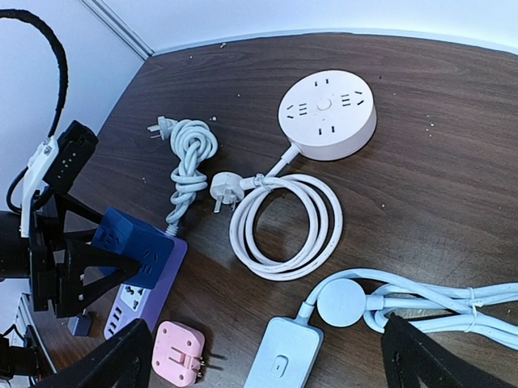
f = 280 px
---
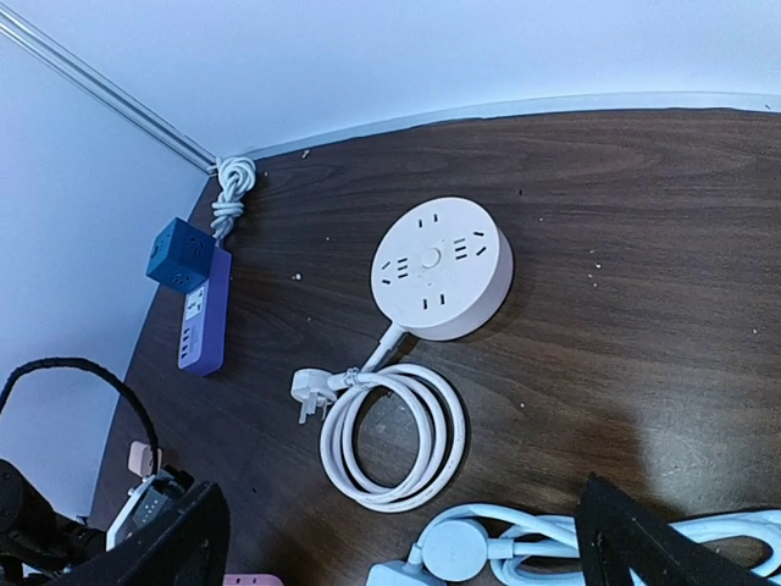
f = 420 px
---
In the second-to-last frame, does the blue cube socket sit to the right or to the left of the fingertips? Left.
